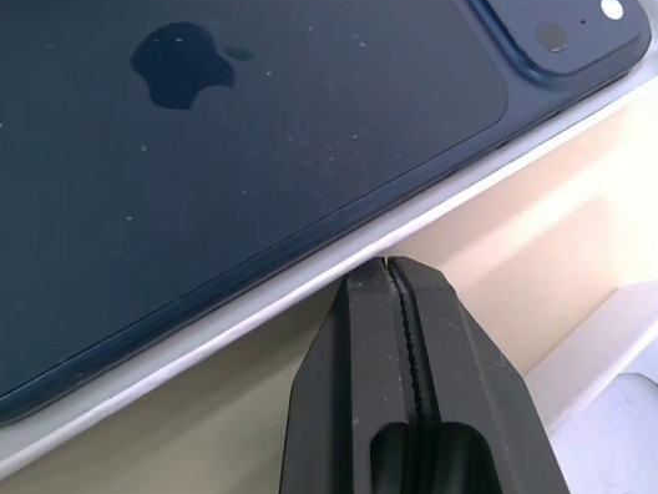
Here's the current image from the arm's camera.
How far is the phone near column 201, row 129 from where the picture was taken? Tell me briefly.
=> From the lens, the phone near column 201, row 129 is about 8.4 cm away.
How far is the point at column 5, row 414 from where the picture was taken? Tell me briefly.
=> From the lens, the point at column 5, row 414 is about 7.1 cm away.
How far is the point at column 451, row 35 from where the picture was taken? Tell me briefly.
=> From the lens, the point at column 451, row 35 is about 9.8 cm away.
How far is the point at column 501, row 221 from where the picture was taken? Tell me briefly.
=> From the lens, the point at column 501, row 221 is about 12.0 cm away.
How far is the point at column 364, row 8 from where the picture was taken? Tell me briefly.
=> From the lens, the point at column 364, row 8 is about 9.5 cm away.
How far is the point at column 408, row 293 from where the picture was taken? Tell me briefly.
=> From the lens, the point at column 408, row 293 is about 7.7 cm away.
